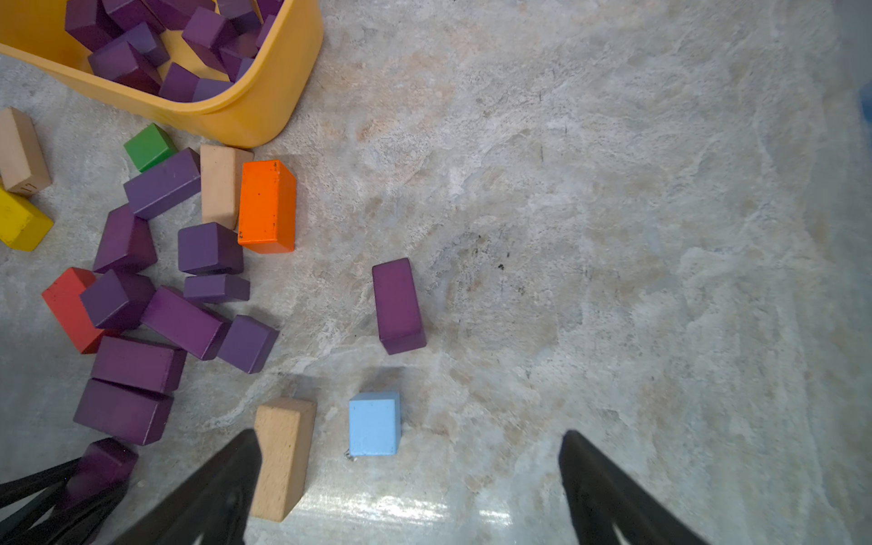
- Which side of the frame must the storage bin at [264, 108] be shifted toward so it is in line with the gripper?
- right
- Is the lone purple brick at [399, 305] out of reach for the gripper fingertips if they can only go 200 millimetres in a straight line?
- no
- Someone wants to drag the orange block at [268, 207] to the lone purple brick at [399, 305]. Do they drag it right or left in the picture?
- right
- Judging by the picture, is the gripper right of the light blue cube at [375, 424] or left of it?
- right
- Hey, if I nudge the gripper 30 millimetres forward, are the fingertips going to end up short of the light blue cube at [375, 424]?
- yes
